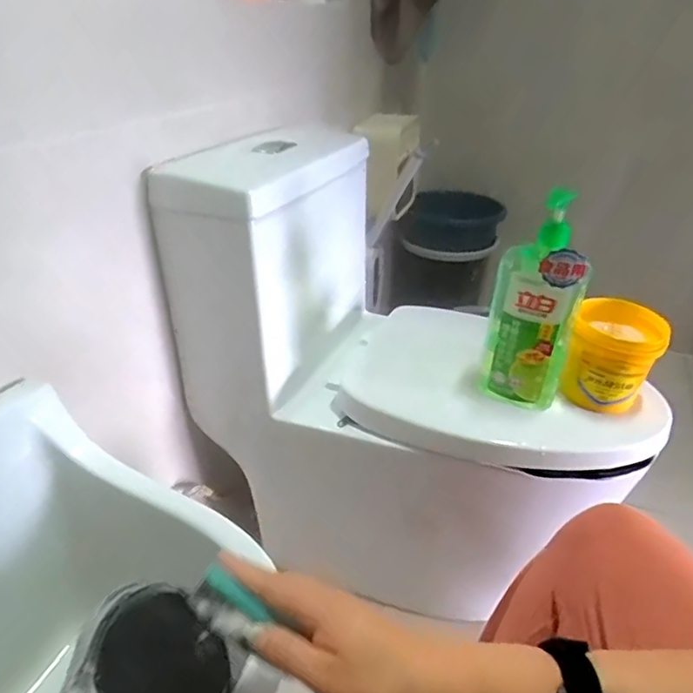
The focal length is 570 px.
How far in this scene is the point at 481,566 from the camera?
96.5 cm

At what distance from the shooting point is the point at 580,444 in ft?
2.435

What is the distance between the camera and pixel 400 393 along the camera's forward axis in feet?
2.712

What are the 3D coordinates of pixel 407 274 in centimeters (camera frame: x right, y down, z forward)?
(19.2, -22.5, 179.1)

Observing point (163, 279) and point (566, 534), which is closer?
point (566, 534)

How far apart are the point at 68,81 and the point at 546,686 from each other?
2.773 ft

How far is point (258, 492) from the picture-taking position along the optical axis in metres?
0.988

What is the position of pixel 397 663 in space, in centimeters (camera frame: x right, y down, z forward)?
(2.9, 18.4, 32.9)

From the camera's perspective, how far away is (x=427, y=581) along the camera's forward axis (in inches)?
39.56

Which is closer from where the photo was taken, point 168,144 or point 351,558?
point 168,144

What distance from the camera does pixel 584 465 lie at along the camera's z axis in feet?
2.421

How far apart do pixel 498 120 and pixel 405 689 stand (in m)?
1.320

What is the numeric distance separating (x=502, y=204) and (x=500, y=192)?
0.115 feet

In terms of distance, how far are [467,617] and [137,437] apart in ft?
2.113

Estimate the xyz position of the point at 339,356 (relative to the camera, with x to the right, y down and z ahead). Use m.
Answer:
(-0.012, 0.018, 1.006)

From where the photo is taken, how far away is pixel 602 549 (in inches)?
23.43

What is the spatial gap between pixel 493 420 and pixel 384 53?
103.2cm

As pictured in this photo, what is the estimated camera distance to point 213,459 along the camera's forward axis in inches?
37.48

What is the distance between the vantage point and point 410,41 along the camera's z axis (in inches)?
51.97

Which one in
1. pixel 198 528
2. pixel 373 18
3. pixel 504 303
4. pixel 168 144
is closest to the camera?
pixel 198 528

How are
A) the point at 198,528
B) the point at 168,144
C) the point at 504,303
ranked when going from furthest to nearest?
the point at 168,144, the point at 504,303, the point at 198,528

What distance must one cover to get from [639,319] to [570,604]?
1.397 ft

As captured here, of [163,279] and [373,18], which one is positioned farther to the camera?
[373,18]
